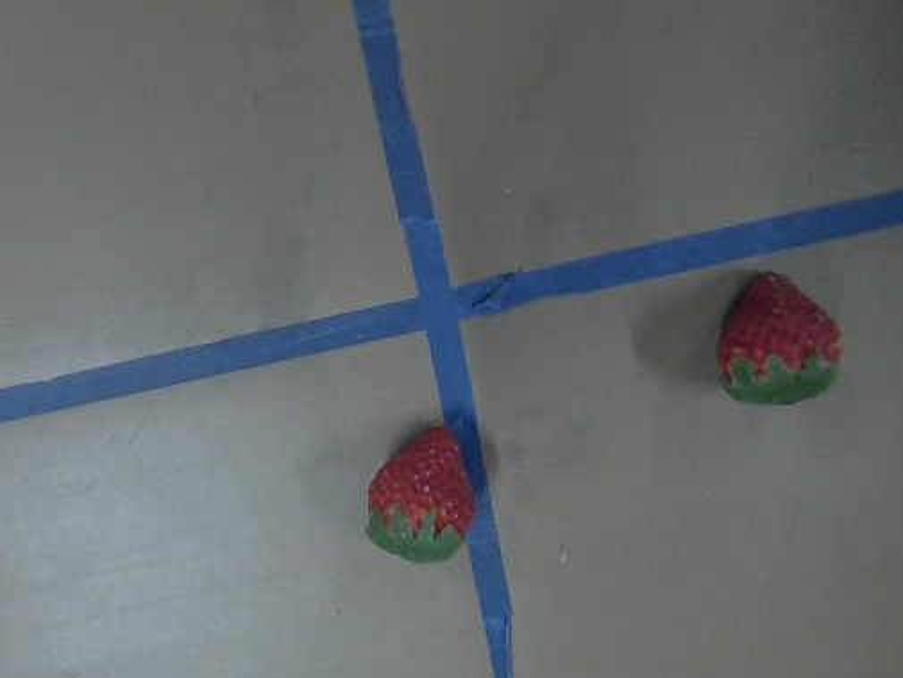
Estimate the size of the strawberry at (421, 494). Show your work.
True size ≈ 3.7 cm
Endpoints: (421, 433), (421, 560)
Size in pixels = 560 - 433 = 127 px
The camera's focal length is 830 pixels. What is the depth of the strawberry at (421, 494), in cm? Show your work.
Depth = focal length × true size / size in pixels = 830 × 3.7 / 127 = 24.2 cm
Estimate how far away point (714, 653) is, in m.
0.274
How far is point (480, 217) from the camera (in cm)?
23.7
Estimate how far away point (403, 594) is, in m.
0.268
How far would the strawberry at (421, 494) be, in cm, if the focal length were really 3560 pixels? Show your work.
Depth = focal length × true size / size in pixels = 3560 × 3.7 / 127 = 103.7 cm
